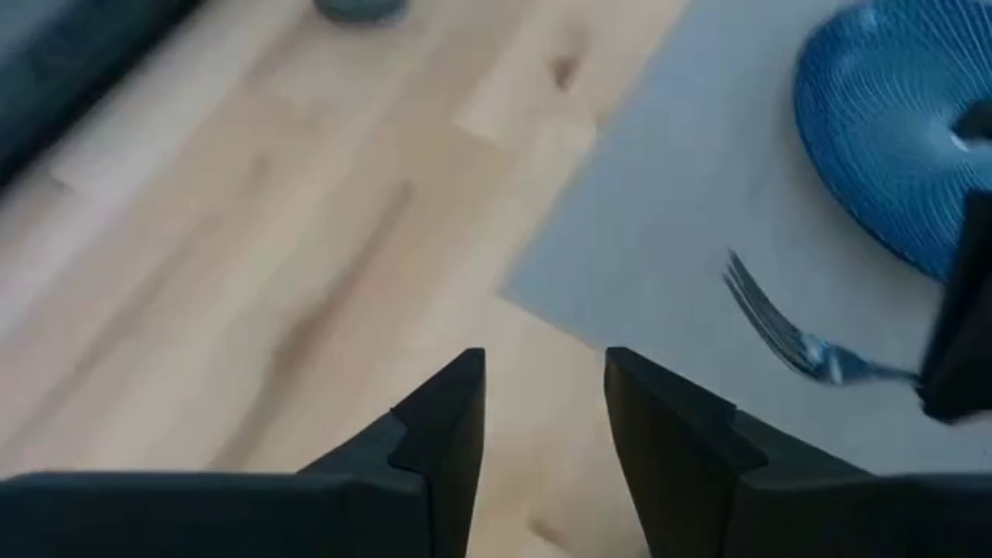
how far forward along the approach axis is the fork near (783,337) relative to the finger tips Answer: Approx. 13.7 cm.
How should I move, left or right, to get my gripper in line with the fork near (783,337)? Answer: Pretty sure it's right.
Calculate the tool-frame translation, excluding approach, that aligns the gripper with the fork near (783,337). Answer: It's 13.6 cm to the right and 5.9 cm down in the gripper's frame.
